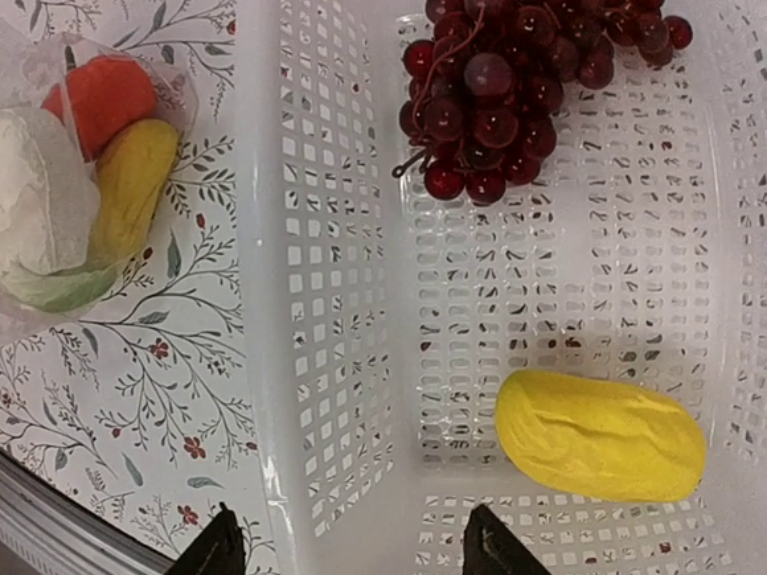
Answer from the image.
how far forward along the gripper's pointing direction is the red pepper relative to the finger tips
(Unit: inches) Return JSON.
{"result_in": 7.7}
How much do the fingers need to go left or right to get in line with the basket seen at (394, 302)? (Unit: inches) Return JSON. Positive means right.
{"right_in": 1.0}
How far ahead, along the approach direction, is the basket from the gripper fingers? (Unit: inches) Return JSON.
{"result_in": 6.1}
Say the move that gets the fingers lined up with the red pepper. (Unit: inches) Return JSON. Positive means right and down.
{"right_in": -5.5, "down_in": -4.0}
